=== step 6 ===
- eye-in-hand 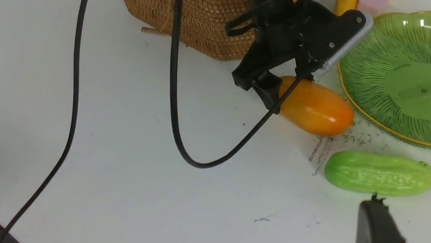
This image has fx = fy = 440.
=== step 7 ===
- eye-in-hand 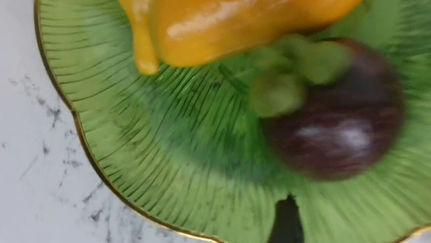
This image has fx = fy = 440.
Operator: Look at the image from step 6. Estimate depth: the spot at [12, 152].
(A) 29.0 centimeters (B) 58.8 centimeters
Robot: B
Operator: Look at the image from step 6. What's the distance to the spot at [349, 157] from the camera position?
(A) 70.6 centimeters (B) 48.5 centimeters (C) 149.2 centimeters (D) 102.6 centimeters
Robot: B
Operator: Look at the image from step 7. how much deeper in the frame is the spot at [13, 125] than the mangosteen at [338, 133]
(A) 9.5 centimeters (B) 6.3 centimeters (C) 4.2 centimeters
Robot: A
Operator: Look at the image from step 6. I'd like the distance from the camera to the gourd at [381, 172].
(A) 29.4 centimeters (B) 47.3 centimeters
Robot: B
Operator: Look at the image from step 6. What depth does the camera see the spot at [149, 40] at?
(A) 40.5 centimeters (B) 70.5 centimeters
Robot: B
